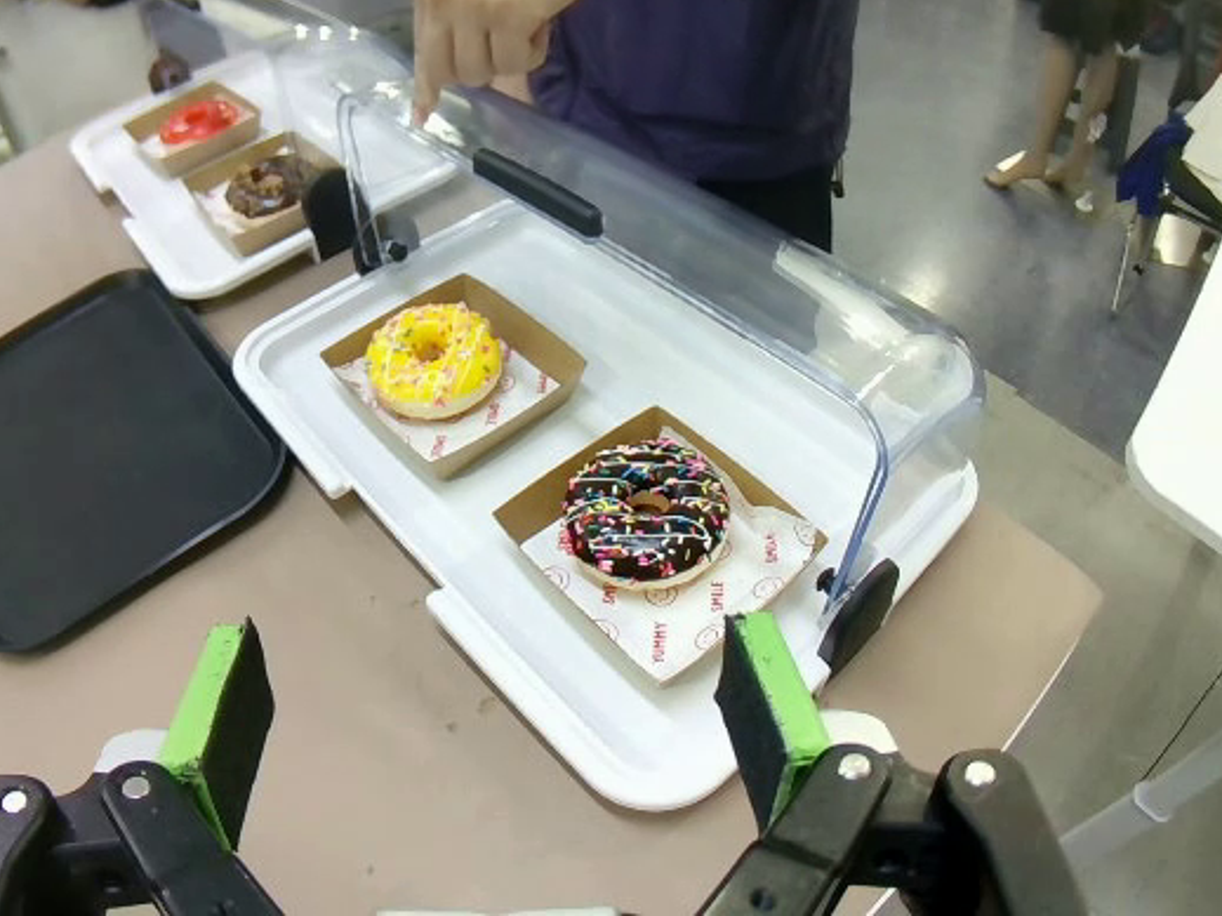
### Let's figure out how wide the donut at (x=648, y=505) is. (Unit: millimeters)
It's about 91 millimeters across.

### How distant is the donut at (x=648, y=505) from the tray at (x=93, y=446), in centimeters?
Roughly 41.4 centimeters.

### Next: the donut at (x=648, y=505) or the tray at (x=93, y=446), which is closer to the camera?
The donut is closest.

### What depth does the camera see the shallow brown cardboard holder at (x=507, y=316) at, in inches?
The depth is 23.9 inches.

